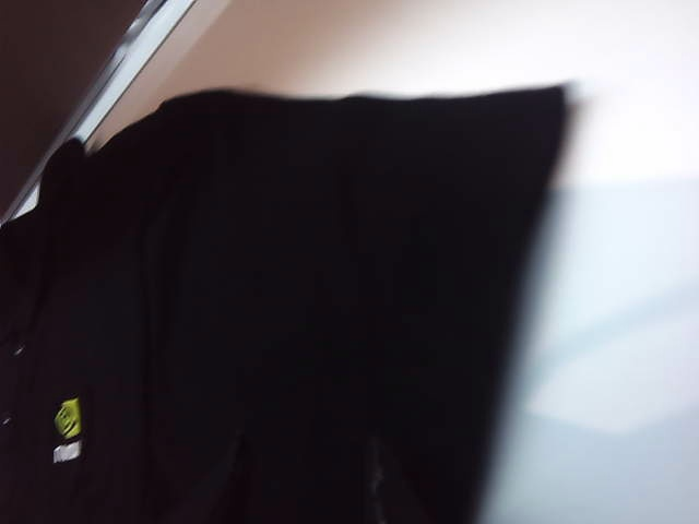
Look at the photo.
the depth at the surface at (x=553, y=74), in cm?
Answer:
approximately 10.7 cm
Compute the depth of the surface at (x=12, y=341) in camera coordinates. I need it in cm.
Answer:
approximately 36.6 cm
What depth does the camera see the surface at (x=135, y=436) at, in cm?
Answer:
approximately 19.9 cm
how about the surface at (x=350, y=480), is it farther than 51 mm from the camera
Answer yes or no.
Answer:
yes
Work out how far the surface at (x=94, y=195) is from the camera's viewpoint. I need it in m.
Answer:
approximately 0.279 m
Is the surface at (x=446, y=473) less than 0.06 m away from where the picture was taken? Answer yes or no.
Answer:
no
